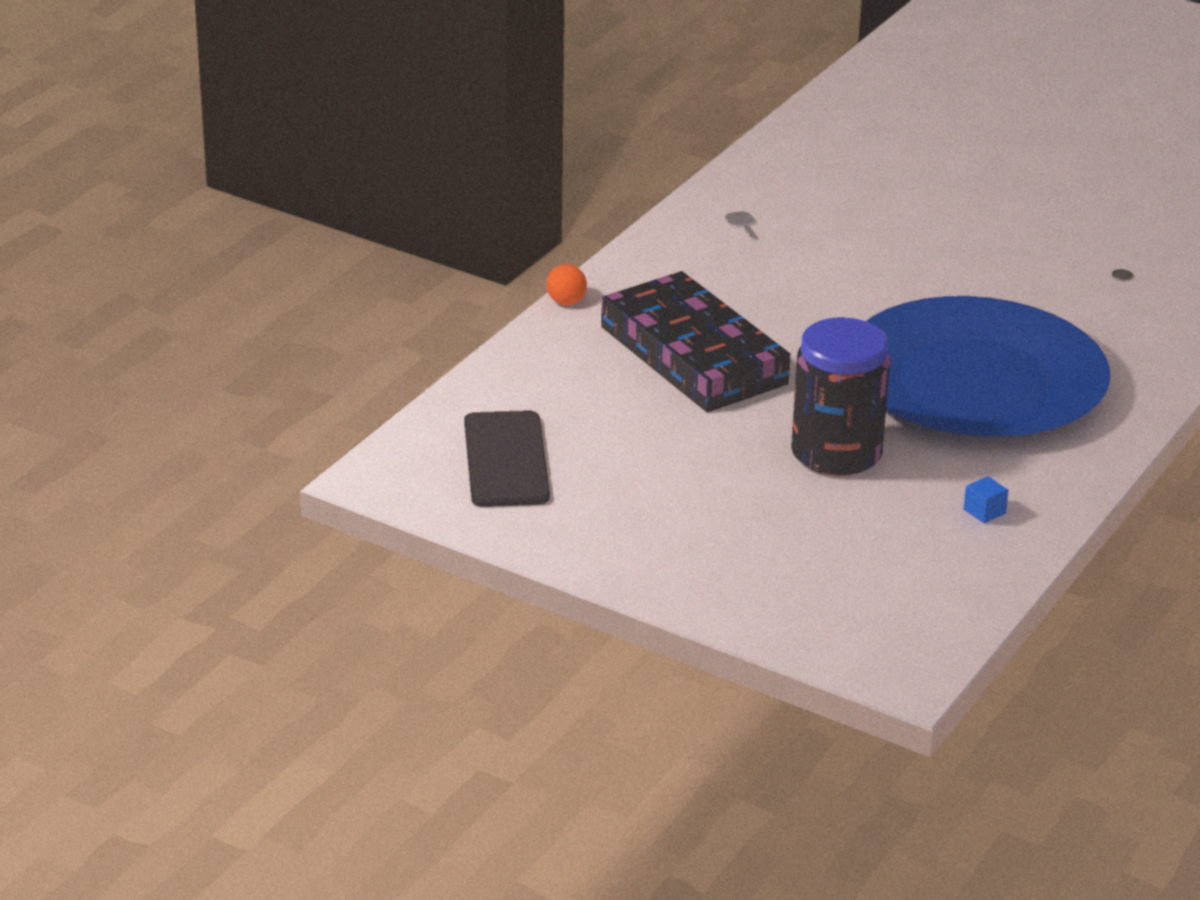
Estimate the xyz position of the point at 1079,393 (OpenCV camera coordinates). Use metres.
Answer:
(0.445, -0.052, 2.744)

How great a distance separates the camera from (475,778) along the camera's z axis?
10.612 feet

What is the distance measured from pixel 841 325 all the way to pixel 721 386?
15.0 centimetres

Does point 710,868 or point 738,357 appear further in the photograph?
point 710,868

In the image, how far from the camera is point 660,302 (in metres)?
2.82

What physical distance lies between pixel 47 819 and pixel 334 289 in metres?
1.14

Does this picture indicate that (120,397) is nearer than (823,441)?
No

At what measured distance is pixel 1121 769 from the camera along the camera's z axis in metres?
3.27

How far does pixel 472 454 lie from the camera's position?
2.65 m

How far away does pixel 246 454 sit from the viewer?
375.4 centimetres

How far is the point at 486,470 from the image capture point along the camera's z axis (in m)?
2.63

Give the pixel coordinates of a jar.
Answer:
(840, 396)

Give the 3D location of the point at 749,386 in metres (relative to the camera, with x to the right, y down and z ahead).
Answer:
(0.139, -0.059, 2.743)

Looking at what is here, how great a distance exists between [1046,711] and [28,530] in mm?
1246

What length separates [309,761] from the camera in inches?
128.10

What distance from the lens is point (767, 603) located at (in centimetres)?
248.7

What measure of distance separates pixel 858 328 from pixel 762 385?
0.16 m

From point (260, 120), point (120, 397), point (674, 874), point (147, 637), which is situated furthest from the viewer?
point (260, 120)

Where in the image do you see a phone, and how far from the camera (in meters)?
[506,458], 2.647 meters
